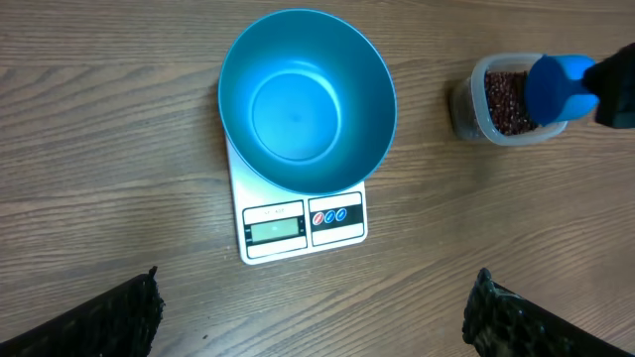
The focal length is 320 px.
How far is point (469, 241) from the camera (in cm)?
46.6
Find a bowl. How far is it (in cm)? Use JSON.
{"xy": [297, 109], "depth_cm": 34.5}
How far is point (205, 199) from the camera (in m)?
0.344
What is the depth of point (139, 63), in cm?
32.9
